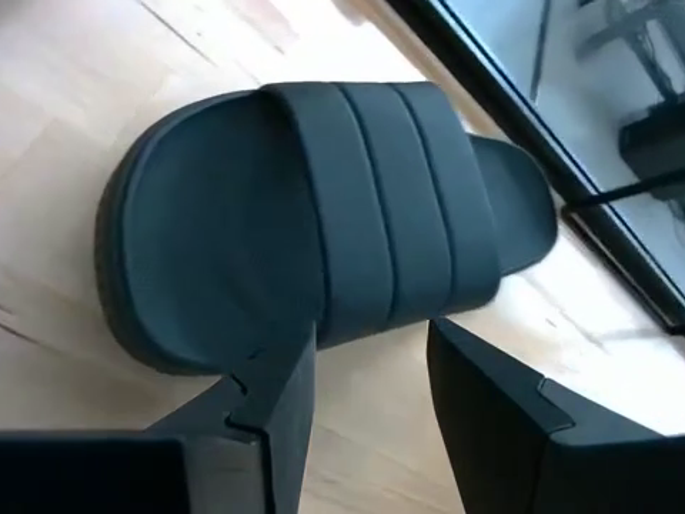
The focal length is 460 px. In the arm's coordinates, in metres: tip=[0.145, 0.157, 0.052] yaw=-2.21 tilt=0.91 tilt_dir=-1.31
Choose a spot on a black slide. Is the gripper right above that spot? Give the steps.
Black slide: at (311, 206)
Spot straight below the gripper: (241, 364)
Offset right in the image ≈ -0.004 m
Offset up in the image ≈ 0.043 m
Image right, in the arm's axes = (cos(yaw), sin(yaw)) = (cos(-2.21), sin(-2.21)) = (-0.597, -0.803)
Image up, in the arm's axes = (-sin(yaw), cos(yaw)) = (0.803, -0.597)
Move = offset right · image right + offset up · image up = -0.004 · (-0.597, -0.803) + 0.043 · (0.803, -0.597) = (0.037, -0.022) m
Goal = tip + move = (0.145, 0.157) + (0.037, -0.022) = (0.182, 0.135) m
Length of the move = √(0.037² + (-0.022)²) = 0.043 m
Lined up (within 0.02 m)? 0.043 ≥ 0.02, so no
